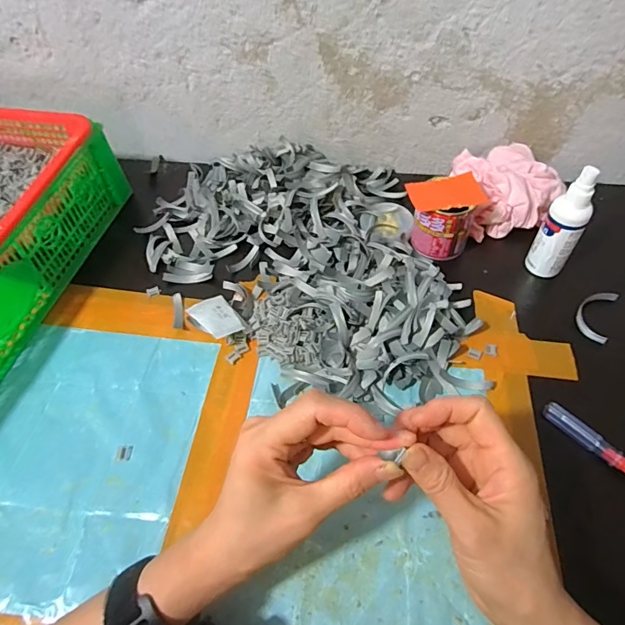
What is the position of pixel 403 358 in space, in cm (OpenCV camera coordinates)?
(8.7, 4.5, 41.6)

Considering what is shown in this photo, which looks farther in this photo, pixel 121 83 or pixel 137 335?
pixel 121 83

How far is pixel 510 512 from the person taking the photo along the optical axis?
23.7 centimetres

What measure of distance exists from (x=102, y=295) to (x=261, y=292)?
0.592ft

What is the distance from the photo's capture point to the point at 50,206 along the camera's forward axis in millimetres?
493

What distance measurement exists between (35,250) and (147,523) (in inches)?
12.08

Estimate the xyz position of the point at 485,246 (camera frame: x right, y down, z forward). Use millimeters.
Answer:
(214, -81, 537)

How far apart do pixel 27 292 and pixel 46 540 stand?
0.821ft

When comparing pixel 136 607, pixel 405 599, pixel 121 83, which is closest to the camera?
pixel 136 607

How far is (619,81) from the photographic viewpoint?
19.48 inches

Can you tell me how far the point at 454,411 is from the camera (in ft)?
0.853

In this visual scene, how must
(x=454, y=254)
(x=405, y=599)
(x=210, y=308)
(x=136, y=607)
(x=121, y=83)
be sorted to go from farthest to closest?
1. (x=121, y=83)
2. (x=454, y=254)
3. (x=210, y=308)
4. (x=405, y=599)
5. (x=136, y=607)

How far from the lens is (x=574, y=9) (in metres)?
0.451

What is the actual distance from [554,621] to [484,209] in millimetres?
424

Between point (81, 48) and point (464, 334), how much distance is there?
57.3 cm

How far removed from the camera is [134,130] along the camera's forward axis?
2.118ft

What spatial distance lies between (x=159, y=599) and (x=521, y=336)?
0.385 metres

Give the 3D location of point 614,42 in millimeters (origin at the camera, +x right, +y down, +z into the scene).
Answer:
(327, -291, 467)

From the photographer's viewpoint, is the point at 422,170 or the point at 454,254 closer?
the point at 454,254

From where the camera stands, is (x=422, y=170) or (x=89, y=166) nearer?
(x=89, y=166)

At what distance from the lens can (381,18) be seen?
48.6cm

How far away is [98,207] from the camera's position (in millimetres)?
575

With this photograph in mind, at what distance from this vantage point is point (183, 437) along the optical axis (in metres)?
0.398
